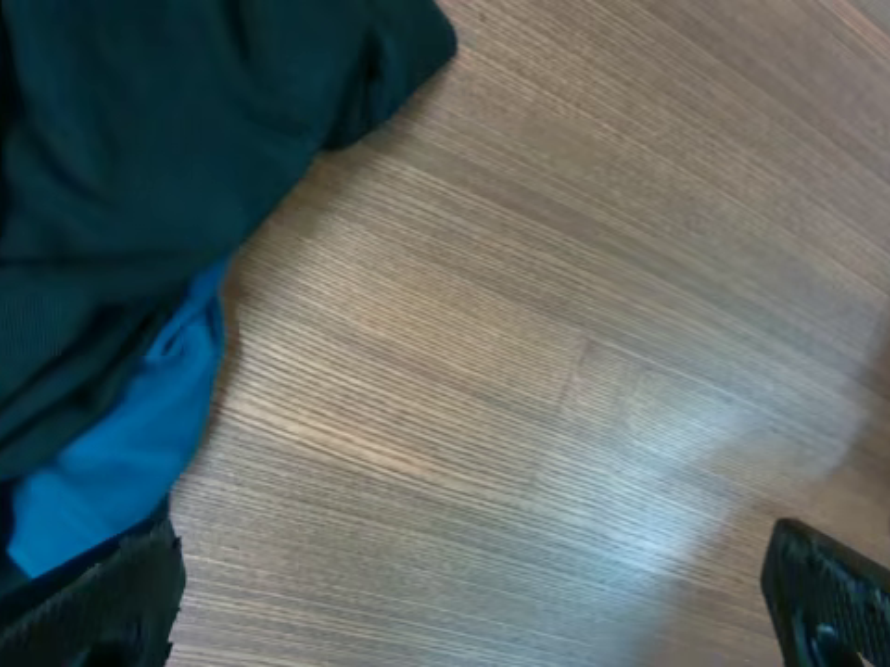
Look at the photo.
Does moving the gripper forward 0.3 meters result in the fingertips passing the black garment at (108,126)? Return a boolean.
true
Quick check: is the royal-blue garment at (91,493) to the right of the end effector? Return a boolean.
false
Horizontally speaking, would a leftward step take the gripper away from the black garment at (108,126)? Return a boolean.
false
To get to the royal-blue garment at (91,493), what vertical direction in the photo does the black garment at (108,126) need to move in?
down
